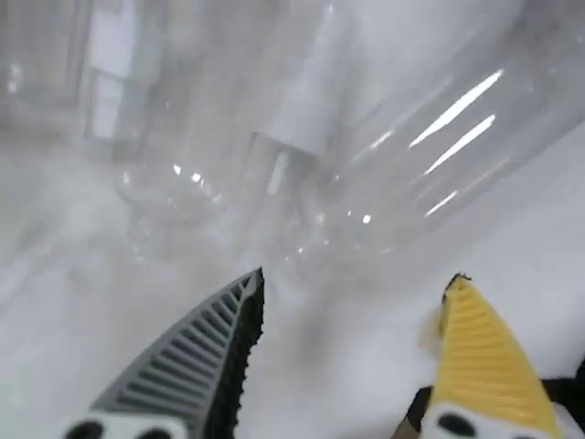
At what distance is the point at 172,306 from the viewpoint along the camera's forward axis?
181 millimetres

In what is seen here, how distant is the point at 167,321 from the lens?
0.606 ft

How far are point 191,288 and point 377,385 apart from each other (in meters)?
0.09

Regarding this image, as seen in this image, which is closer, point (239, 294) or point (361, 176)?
point (239, 294)

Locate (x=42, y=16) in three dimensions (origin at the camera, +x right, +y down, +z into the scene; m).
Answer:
(-0.095, -0.078, 0.155)

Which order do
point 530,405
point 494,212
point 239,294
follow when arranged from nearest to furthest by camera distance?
1. point 530,405
2. point 239,294
3. point 494,212

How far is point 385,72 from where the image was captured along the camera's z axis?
0.494ft

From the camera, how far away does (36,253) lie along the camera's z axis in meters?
0.18

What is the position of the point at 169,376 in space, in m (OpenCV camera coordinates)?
(-0.026, 0.033, 0.088)

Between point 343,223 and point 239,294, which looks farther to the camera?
point 343,223

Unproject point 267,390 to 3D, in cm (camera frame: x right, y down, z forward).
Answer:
(-1.2, 7.6, 18.8)

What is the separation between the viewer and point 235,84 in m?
0.16

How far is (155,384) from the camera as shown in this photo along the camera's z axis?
0.282 feet

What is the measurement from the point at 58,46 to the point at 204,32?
0.189 feet

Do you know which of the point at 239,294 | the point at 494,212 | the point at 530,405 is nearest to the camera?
the point at 530,405

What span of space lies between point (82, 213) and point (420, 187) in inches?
5.46

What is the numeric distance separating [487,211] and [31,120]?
184 millimetres

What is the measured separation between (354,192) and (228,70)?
0.220 ft

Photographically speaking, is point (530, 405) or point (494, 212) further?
point (494, 212)

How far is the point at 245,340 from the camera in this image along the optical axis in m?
0.11

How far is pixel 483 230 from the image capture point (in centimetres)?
16.1

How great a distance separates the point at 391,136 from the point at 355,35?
0.04m

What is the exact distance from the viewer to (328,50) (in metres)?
0.15
